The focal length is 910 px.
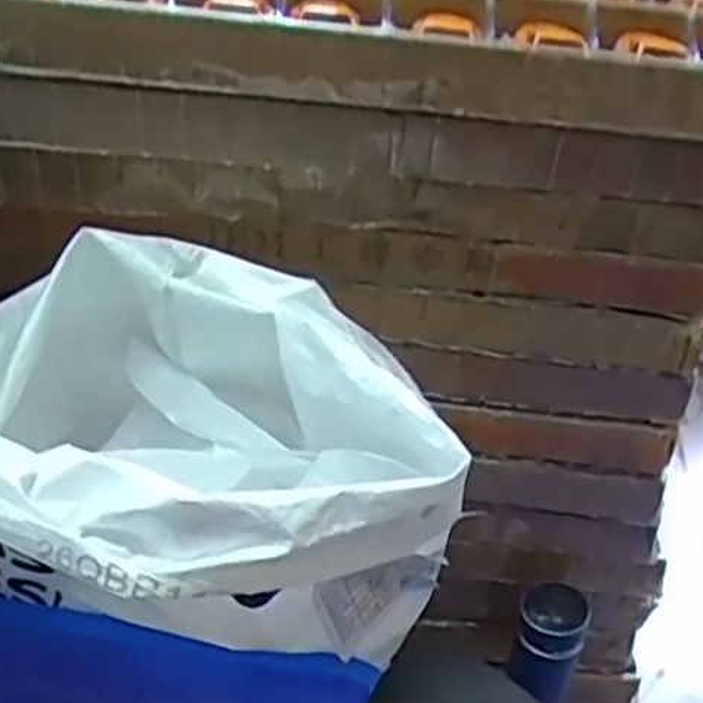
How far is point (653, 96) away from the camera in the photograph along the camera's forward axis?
0.672 meters

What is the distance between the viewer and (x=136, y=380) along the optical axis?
68.7cm

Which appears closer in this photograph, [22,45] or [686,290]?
[22,45]

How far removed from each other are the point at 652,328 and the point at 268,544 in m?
0.419

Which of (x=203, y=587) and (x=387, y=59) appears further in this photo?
(x=387, y=59)

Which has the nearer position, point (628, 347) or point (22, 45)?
point (22, 45)

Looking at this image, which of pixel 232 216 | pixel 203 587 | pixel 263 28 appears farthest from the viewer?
pixel 232 216

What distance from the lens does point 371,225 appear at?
2.385 ft

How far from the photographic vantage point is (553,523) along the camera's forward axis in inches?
33.25

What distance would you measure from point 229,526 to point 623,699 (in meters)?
0.716

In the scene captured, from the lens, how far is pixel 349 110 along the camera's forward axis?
2.147 feet

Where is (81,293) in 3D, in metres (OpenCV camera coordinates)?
(-0.197, -0.041, 0.679)

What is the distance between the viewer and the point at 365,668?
598 millimetres

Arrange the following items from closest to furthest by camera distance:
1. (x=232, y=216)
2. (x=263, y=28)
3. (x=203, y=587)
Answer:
(x=203, y=587) < (x=263, y=28) < (x=232, y=216)

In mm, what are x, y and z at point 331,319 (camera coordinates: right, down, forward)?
(-13, -20, 599)

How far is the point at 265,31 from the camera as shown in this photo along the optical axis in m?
0.650

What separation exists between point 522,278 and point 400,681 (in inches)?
14.82

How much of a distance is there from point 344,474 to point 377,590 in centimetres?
10.7

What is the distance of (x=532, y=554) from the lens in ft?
2.857

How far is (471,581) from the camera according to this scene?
895mm

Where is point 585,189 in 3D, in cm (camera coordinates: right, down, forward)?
(17.4, -11.9, 68.6)

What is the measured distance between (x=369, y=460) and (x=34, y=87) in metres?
0.355

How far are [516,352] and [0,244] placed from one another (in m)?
0.430
